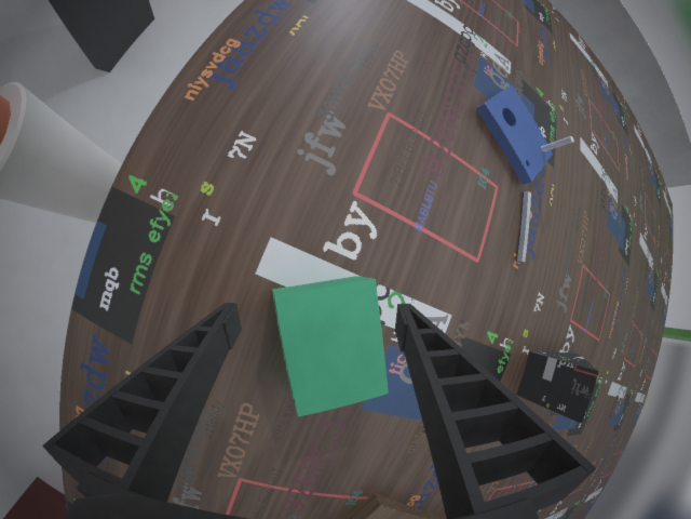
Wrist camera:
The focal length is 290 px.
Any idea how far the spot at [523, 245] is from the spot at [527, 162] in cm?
8 centimetres
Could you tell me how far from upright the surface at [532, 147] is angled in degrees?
90 degrees
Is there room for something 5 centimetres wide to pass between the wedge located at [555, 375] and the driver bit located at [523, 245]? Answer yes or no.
Yes
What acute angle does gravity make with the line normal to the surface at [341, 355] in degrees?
0 degrees
